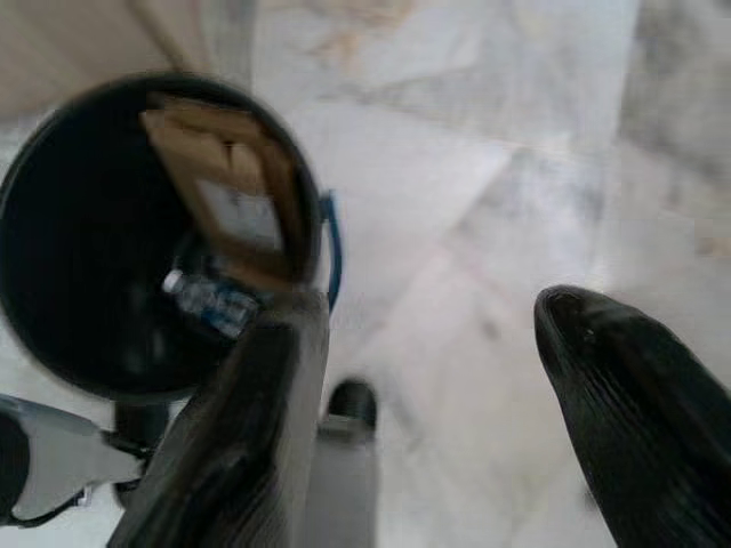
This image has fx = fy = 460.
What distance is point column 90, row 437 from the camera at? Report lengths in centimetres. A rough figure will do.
Around 40cm
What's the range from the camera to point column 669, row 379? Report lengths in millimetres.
Around 61mm
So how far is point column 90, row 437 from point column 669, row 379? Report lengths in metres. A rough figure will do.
Around 0.46m
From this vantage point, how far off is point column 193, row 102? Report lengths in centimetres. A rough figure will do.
Around 42cm
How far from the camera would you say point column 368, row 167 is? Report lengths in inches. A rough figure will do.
Around 26in
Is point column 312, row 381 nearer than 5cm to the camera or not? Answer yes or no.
No
